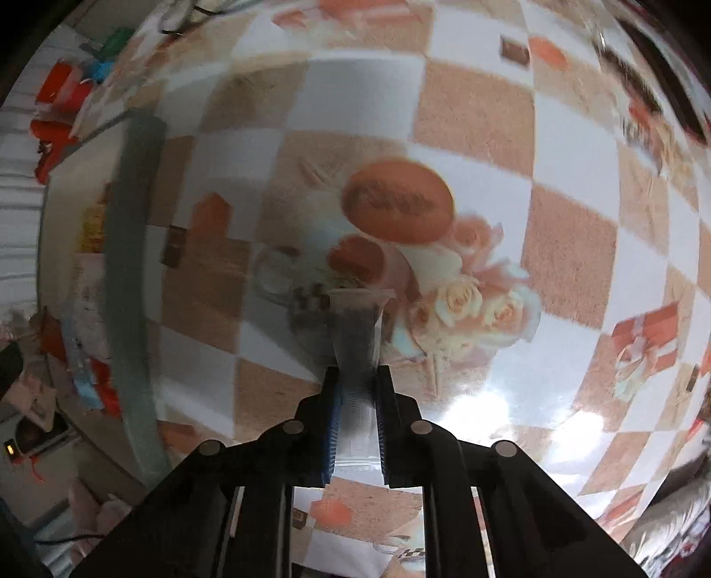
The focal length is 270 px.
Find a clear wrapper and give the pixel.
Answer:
[358,329]

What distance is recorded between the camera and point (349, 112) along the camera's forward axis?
0.12 metres

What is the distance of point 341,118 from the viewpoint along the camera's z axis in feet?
0.39

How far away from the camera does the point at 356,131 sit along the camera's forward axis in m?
0.12
